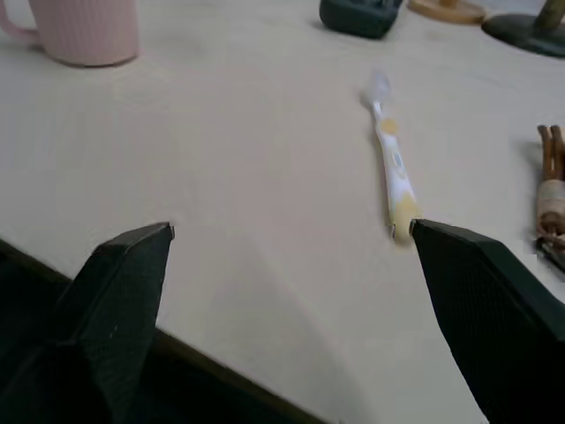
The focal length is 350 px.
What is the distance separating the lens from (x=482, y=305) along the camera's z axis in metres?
0.069

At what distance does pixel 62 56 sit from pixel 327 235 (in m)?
0.279

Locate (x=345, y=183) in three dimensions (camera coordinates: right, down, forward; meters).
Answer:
(0.046, -0.019, 0.237)

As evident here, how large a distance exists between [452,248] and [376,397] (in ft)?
0.289

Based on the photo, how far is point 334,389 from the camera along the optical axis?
0.465ft

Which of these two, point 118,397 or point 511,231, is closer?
point 118,397

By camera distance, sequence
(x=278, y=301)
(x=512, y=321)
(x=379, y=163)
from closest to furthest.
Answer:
1. (x=512, y=321)
2. (x=278, y=301)
3. (x=379, y=163)

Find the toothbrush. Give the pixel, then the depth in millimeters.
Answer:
(392, 166), 239 millimeters

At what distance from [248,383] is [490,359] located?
100 millimetres

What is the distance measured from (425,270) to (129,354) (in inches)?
3.02

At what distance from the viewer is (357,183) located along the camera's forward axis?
0.782 feet

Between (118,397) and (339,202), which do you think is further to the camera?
(339,202)

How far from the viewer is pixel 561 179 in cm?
23.9

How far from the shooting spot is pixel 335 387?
0.467 feet

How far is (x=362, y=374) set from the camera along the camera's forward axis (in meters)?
0.146

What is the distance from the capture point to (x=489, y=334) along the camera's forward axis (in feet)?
0.219

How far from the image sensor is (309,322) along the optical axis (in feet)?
0.528

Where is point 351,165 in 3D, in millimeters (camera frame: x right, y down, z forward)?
(53, -33, 252)
